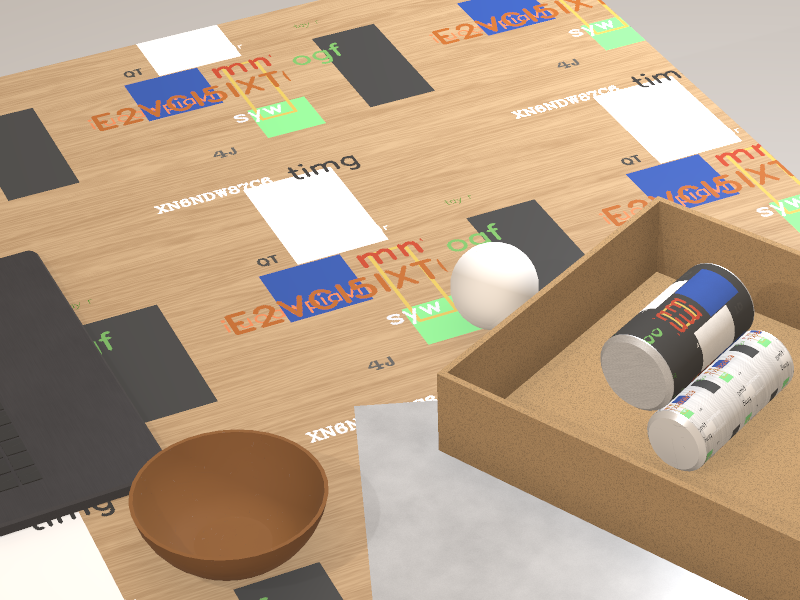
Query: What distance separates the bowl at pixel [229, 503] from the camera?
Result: 1.77 m
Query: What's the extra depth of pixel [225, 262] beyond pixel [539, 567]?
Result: 0.33 m
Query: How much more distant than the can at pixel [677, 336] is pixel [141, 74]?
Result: 0.54 m
